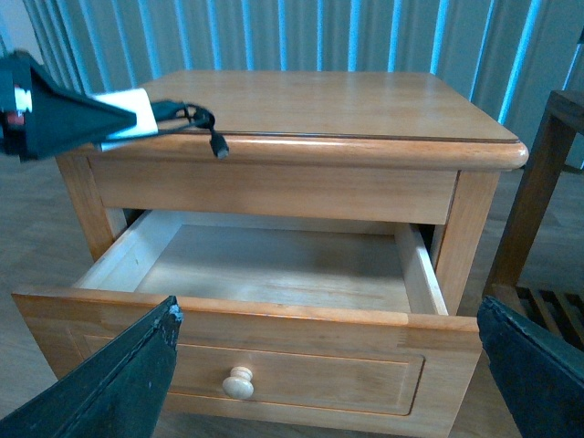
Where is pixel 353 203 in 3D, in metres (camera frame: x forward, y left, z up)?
(0.362, -0.061, 0.020)

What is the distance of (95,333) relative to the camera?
29.7 centimetres

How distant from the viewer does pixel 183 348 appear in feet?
0.965

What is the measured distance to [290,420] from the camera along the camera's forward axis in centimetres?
33.1

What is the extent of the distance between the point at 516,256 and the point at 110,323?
0.783 m

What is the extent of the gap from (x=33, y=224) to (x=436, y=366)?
133.8 cm

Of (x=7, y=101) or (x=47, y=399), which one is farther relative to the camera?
(x=7, y=101)

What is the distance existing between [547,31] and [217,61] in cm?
128.3

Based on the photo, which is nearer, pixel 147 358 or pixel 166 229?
pixel 147 358

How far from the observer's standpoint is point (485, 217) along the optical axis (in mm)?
356

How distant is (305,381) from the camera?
0.301 metres

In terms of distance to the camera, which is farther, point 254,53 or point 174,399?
point 254,53

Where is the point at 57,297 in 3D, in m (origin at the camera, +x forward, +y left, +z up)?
(0.280, 0.183, -0.057)

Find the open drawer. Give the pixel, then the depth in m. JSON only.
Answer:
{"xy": [274, 260], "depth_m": 0.494}

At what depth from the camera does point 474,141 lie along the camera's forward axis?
1.045ft

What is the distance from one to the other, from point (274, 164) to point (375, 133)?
98 millimetres

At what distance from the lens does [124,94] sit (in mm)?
262

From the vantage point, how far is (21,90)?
20.4 cm
